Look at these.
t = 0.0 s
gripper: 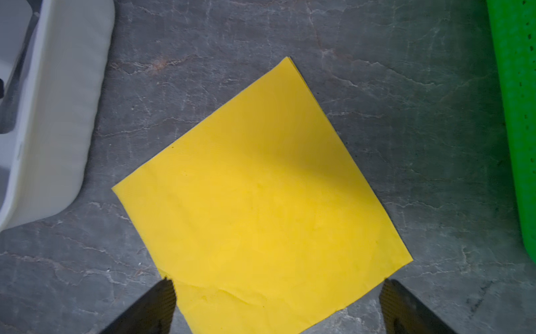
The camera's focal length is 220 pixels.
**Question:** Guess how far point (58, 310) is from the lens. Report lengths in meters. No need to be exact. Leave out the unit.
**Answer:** 0.23

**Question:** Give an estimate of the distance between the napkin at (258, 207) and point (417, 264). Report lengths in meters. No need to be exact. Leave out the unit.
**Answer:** 0.14

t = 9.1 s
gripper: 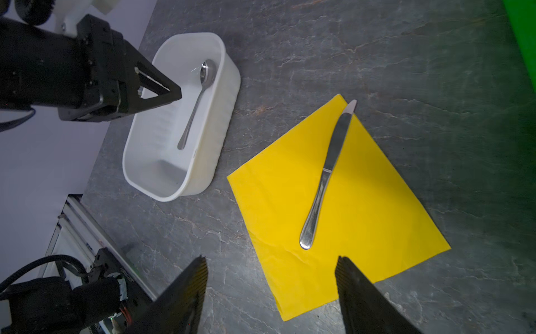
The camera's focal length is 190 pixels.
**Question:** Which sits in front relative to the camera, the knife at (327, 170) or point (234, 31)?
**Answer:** knife at (327, 170)

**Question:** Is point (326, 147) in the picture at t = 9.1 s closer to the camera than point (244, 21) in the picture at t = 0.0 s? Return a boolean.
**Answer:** false

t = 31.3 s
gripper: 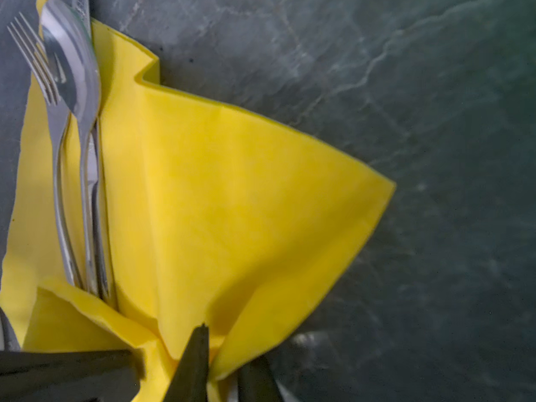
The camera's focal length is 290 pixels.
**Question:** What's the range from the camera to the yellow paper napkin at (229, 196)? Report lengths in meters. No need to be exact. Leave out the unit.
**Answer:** 0.09

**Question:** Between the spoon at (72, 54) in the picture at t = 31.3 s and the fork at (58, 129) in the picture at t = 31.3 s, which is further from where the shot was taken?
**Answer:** fork

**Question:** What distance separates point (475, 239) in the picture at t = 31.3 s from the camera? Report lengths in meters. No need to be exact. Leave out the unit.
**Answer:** 0.07

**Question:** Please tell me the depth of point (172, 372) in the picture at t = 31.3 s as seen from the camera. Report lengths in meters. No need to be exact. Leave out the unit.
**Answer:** 0.11

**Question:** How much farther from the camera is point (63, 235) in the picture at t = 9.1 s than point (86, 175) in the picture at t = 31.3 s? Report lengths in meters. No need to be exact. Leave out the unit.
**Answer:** 0.36

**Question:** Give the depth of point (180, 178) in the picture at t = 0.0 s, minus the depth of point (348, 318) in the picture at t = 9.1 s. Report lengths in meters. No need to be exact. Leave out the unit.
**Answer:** 0.13

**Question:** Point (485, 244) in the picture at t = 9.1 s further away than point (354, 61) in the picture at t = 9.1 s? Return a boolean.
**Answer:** false

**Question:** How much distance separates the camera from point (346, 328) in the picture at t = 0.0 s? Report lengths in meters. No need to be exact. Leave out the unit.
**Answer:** 0.19

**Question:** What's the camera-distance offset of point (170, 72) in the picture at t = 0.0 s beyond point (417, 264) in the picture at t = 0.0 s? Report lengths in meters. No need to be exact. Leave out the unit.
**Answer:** 0.03

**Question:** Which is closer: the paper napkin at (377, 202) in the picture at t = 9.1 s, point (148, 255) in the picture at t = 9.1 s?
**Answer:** paper napkin at (377, 202) in the picture at t = 9.1 s

